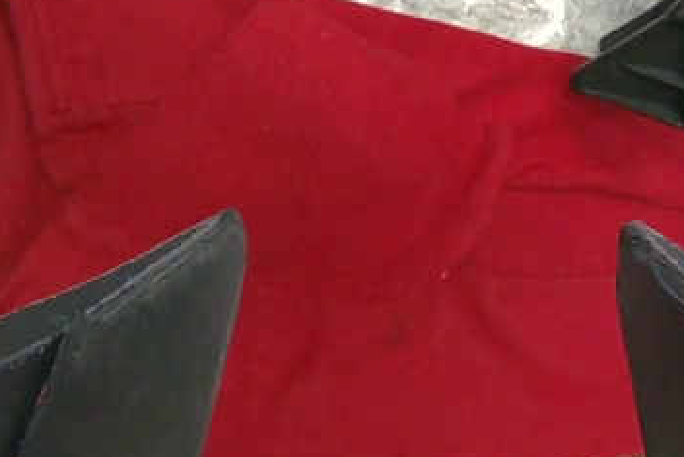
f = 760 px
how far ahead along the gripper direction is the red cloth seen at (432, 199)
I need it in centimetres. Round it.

17

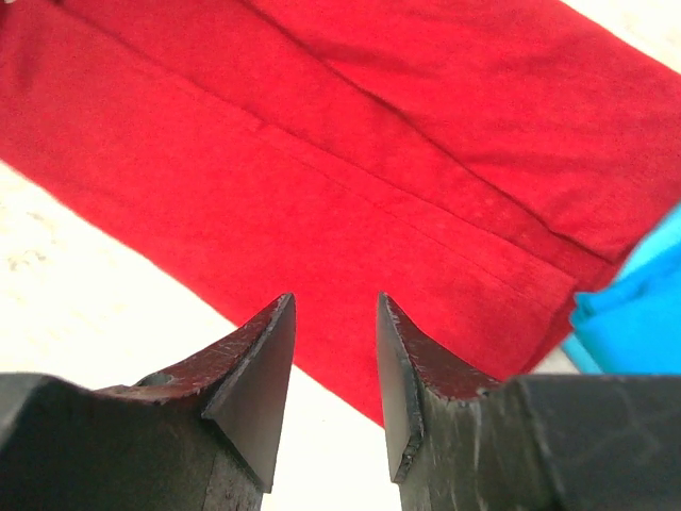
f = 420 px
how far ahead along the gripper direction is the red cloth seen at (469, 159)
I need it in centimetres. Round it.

11

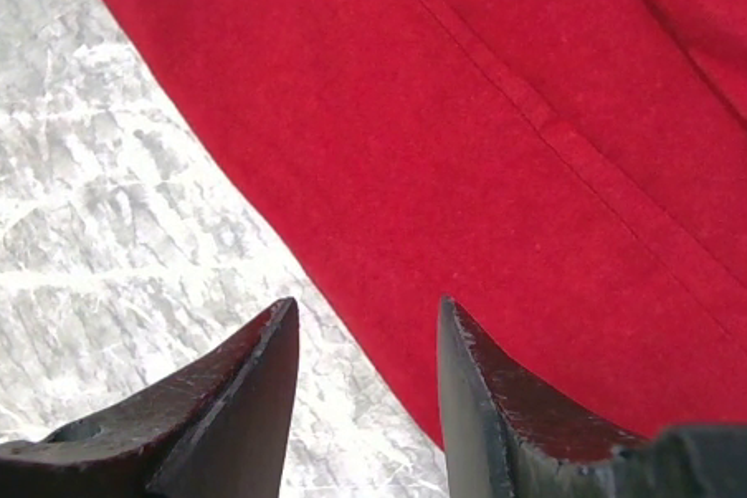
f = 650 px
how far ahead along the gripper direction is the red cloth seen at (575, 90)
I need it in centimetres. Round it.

12

